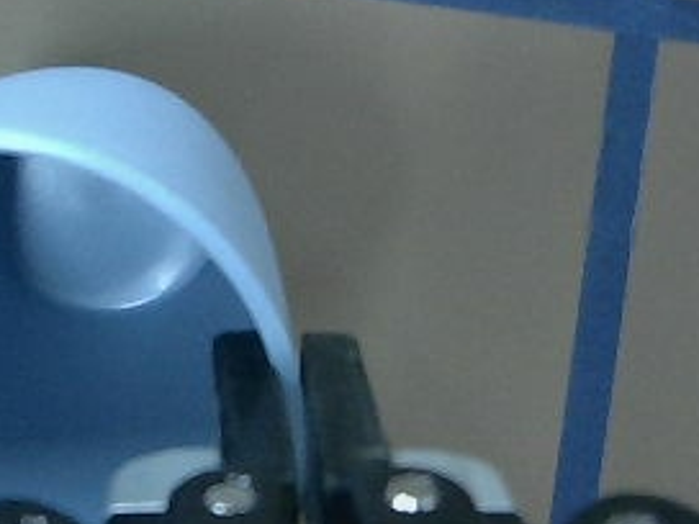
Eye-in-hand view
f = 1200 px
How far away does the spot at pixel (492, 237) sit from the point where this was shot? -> roughly 0.268 meters
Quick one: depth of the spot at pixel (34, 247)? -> roughly 0.239 meters
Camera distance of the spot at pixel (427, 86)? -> roughly 0.262 meters
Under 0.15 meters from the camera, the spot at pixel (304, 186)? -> no
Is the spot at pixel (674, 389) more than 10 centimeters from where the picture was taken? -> yes
